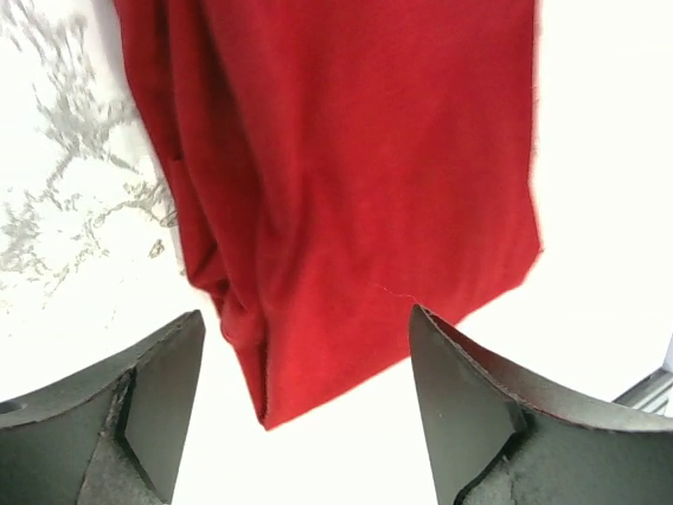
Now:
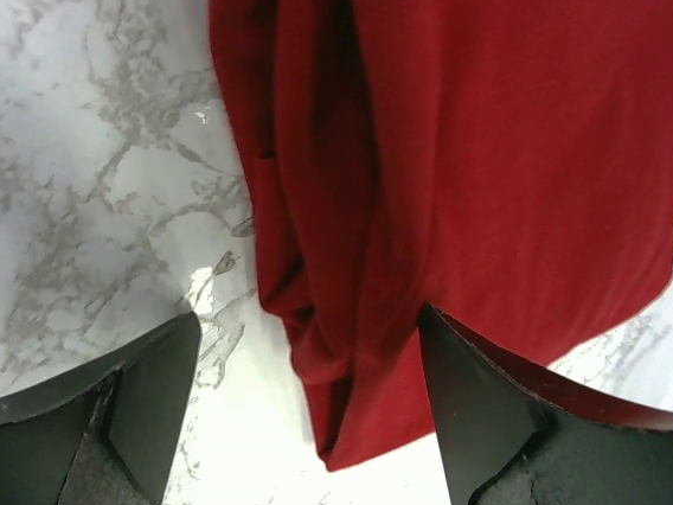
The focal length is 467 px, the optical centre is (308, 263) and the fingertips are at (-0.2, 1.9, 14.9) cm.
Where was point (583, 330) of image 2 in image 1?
[471, 293]
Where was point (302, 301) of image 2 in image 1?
[219, 275]
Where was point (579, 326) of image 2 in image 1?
[466, 289]
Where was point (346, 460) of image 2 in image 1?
[279, 418]
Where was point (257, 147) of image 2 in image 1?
[172, 155]
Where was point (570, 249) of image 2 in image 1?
[444, 224]
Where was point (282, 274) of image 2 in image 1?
[202, 254]
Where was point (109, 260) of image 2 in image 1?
[61, 247]
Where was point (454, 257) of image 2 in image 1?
[334, 230]
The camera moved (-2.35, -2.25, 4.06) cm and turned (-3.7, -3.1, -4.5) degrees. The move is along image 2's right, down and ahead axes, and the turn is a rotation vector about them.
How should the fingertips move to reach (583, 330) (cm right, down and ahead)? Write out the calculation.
Same point in image 1: (471, 293)
Lens distortion: small
With the camera's turn undone = (471, 293) rotated by (3.7, 3.1, 4.5) degrees = (498, 277)
Shift in x = 498 - 583 = -85 px
Pixels from centre = 498 - 308 = 190 px
Depth = (focal length × move right - pixels from centre × move ahead) / shift = (467 × (-2.35) - 190 × 4.06) / (-85) = (-1097.45 - 771.4) / (-85) = -1868.85 / (-85) = 22.0 cm
Right of the camera ≈ 13.1 cm
Down from the camera ≈ 3.2 cm
Offset = (right, down, depth) - fingertips = (13.1, 3.2, 22.0) - (-0.2, 1.9, 14.9) = (13.3, 1.3, 7.1) cm
Between the fingers? no
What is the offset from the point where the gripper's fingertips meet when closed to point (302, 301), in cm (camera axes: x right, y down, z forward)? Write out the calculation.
Same point in image 1: (219, 275)
Lens distortion: small
With the camera's turn undone = (219, 275) rotated by (3.7, 3.1, 4.5) degrees = (245, 239)
Shift in y = 239 - 301 = -62 px
Pixels from centre = 239 - 263 = -24 px
Depth = (focal length × move down - pixels from centre × move ahead) / shift = (467 × (-2.25) - (-24) × 4.06) / (-62) = (-1050.75 - (-97.44)) / (-62) = -953.31 / (-62) = 15.4 cm
Right of the camera = (x - centre x) × depth / focal length = (302 - 308) × 15.4 / 467 = -0.2 cm
Down from the camera = (y - centre y) × depth / focal length = (301 - 263) × 15.4 / 467 = 1.3 cm
Offset = (right, down, depth) - fingertips = (-0.2, 1.3, 15.4) - (-0.2, 1.9, 14.9) = (0.0, -0.6, 0.5) cm
Between the fingers? maybe
